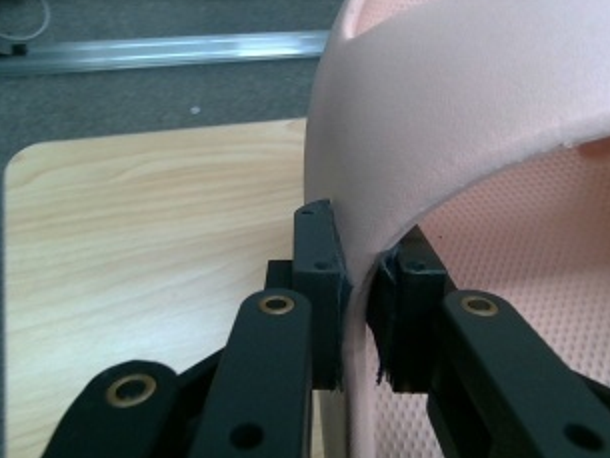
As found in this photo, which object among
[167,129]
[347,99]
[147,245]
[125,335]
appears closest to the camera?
[347,99]

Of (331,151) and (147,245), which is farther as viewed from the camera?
(147,245)

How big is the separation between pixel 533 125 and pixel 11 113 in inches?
47.88

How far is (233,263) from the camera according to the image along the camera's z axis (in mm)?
307

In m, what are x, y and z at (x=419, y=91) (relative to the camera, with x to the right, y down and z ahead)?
(0.022, -0.026, 0.083)

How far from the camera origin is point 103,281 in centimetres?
28.6

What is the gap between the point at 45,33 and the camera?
1123 mm

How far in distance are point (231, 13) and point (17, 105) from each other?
61.7 centimetres

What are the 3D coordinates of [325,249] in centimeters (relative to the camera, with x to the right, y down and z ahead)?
(0.4, 0.4, 8.7)

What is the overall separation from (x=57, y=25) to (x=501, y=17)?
1.358 meters

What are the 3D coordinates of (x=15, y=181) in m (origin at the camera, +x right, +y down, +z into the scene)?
(-0.203, -0.033, 0.302)

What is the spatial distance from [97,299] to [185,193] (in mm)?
94

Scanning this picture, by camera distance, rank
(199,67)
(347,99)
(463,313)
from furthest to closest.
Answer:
(199,67) → (347,99) → (463,313)

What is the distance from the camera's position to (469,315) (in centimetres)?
7.1

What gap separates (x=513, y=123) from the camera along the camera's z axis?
7.2 centimetres

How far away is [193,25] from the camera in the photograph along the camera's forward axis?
1.212 meters

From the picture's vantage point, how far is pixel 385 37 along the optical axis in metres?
0.093

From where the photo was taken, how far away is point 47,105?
1040 millimetres

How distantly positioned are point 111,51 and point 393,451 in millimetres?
1273

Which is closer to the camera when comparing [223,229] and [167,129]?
[223,229]

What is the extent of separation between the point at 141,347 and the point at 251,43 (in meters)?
1.113

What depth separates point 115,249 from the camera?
296mm
